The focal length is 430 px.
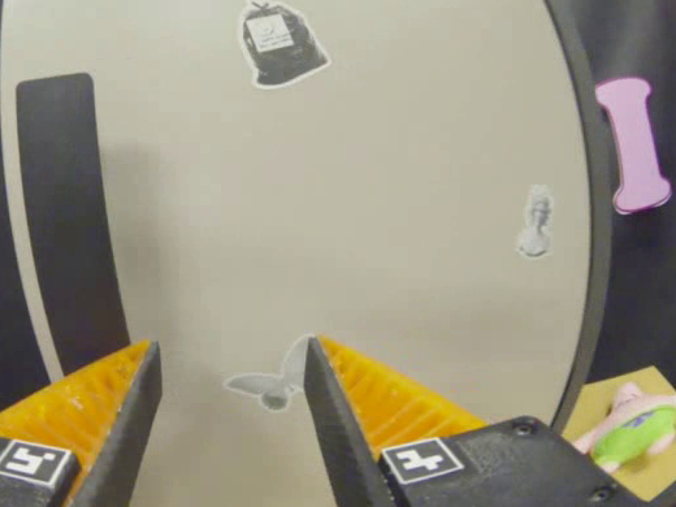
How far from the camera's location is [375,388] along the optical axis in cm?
12.8

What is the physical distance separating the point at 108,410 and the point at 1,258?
0.93m

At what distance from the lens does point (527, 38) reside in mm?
244

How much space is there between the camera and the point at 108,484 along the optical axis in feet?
0.24

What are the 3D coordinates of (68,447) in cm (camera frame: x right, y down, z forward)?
(-5.9, 5.8, 7.7)

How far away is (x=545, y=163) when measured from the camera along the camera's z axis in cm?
26.1

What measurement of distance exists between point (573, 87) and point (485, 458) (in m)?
0.30

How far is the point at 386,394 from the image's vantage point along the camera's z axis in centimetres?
12.2

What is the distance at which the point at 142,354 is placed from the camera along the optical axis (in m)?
0.14

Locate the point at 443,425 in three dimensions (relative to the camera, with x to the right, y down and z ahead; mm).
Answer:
(31, 53, 103)

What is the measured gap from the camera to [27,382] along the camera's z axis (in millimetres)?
727

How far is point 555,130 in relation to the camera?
0.26 m

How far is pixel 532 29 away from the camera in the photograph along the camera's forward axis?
245 millimetres

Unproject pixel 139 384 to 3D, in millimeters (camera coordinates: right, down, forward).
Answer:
(-60, 51, 119)
